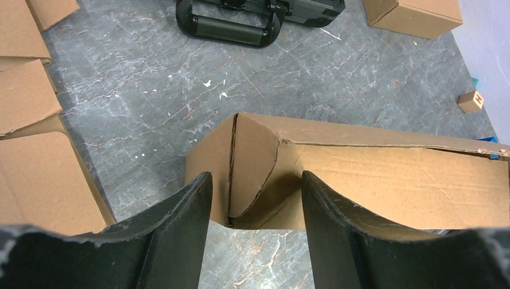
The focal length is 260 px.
Along where the gripper points, the separation between its tips and the paper box seen at (x=30, y=108) is 9 cm.
Centering the tool tip on the paper box seen at (x=30, y=108) calls for a sideways translation of 20 cm to the left.
